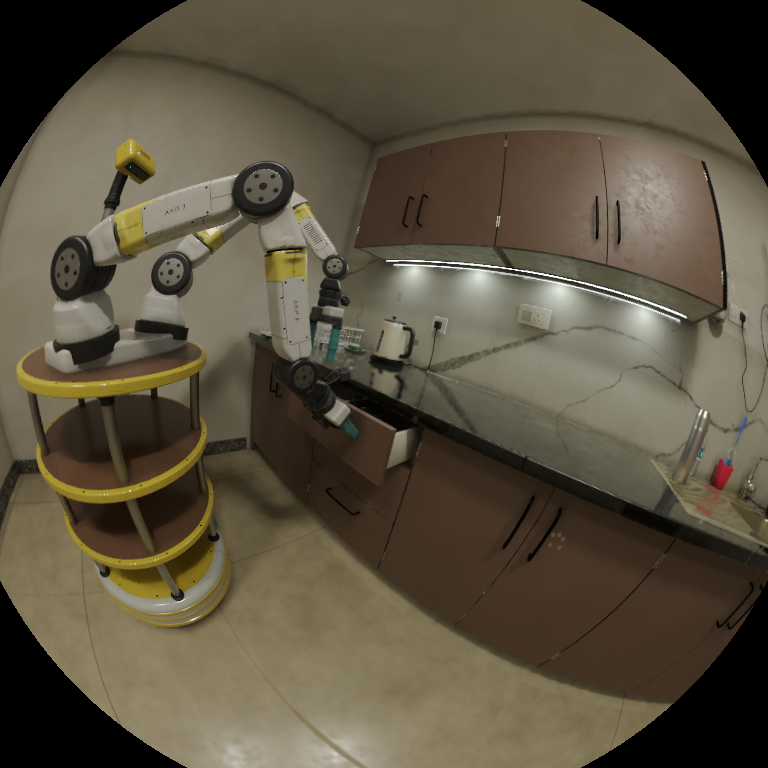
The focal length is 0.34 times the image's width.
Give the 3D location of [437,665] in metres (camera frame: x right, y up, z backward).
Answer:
(0.194, -1.019, -0.526)

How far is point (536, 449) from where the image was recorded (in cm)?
54.6

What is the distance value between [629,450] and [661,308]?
1.959 ft

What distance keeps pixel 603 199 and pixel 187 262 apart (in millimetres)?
1316

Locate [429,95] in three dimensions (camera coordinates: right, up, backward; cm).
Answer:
(28.0, 177.7, -86.4)

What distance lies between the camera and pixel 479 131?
99.5 cm

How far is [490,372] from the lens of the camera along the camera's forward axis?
1.15m

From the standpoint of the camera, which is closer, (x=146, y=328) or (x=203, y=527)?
(x=146, y=328)

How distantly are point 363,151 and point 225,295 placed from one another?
1585 mm

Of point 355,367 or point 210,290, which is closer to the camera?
point 355,367

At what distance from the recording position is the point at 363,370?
1018 mm

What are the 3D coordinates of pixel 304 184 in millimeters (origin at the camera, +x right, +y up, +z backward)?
(-538, 1350, -1340)

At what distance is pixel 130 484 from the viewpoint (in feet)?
1.05

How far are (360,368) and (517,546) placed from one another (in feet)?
2.77

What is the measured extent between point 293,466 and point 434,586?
0.90 meters

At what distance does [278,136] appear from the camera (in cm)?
103.8

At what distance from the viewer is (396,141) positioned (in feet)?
4.63

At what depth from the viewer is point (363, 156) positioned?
5.036ft

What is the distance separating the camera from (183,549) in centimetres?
43.6

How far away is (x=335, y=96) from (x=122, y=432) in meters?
2.16

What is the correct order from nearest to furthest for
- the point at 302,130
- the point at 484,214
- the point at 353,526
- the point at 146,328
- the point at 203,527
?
1. the point at 146,328
2. the point at 203,527
3. the point at 484,214
4. the point at 353,526
5. the point at 302,130

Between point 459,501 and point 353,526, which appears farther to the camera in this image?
point 353,526

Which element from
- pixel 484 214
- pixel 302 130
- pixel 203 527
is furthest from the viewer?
pixel 302 130
